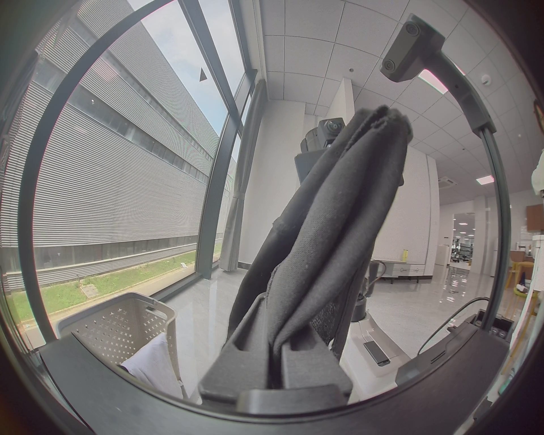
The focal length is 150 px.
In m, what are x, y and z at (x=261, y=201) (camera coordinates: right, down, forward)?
(-0.123, -0.214, 2.015)

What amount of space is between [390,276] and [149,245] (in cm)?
322.9

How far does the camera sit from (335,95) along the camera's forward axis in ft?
6.016

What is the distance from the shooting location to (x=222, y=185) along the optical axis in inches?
59.21

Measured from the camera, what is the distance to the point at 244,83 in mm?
1552

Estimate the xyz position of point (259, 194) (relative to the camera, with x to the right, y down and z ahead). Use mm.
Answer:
(-147, -317, 2020)

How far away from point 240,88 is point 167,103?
4.290 ft

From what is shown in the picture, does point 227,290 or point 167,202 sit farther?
point 227,290

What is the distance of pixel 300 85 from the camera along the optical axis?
71.35 inches

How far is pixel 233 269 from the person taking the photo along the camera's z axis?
1.732m

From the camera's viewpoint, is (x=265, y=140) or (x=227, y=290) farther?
(x=265, y=140)

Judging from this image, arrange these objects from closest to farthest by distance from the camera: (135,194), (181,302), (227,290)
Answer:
(135,194), (181,302), (227,290)

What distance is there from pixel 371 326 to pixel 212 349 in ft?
2.733

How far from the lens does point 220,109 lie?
4.376ft

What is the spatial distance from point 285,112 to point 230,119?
44.17 inches

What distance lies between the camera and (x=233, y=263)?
1737mm

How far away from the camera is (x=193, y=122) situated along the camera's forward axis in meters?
1.016
